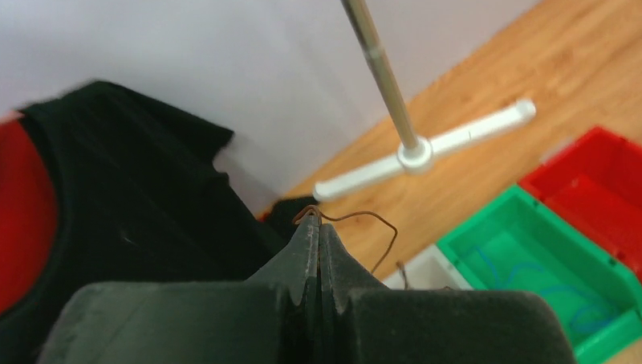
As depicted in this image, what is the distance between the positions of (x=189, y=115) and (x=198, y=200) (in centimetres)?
11.9

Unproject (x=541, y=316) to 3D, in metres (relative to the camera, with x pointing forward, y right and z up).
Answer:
(0.033, 0.021, -0.013)

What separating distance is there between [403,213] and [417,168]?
7.8 cm

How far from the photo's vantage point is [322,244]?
11.3 cm

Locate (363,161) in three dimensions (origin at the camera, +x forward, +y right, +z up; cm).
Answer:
(64.1, 7.9, 3.8)

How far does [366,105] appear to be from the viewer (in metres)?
0.64

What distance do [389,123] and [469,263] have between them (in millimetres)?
308

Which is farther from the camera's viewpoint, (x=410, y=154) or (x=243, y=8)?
(x=410, y=154)

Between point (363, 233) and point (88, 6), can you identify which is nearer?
point (88, 6)

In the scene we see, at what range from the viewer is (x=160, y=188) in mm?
414

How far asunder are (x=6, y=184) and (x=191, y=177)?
0.19 metres

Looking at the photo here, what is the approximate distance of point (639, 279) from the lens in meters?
0.32

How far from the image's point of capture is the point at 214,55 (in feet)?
1.55

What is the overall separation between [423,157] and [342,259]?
0.49m

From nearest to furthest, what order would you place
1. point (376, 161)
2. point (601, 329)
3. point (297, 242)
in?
point (297, 242) → point (601, 329) → point (376, 161)

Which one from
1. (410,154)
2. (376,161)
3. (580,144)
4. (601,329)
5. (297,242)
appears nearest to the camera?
(297,242)

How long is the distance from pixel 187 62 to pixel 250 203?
11.35 inches

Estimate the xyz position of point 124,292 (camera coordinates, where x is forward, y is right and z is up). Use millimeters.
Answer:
(34, -19, -11)

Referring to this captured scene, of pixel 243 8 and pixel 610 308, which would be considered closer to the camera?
pixel 610 308

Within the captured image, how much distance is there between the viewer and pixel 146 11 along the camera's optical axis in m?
0.41

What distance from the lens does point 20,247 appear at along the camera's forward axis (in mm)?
283

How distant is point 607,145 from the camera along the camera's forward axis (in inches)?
15.82

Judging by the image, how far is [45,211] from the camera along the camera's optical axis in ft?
0.98
